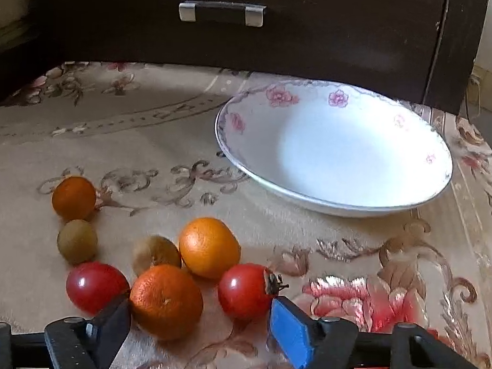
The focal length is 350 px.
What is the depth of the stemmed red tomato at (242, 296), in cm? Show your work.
True size ≈ 3.0 cm
Edges: (228, 315), (265, 266)
Size in pixels = √((265 - 228)² + (315 - 266)²) = 61 px
Depth = focal length × true size / size in pixels = 350 × 3.0 / 61 = 17.2 cm
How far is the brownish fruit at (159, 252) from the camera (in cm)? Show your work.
True size ≈ 2.5 cm
Edges: (132, 258), (177, 249)
Size in pixels = √((177 - 132)² + (258 - 249)²) = 46 px
Depth = focal length × true size / size in pixels = 350 × 2.5 / 46 = 19.0 cm
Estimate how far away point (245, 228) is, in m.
0.22
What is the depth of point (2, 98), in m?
0.39
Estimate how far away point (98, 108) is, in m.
0.35
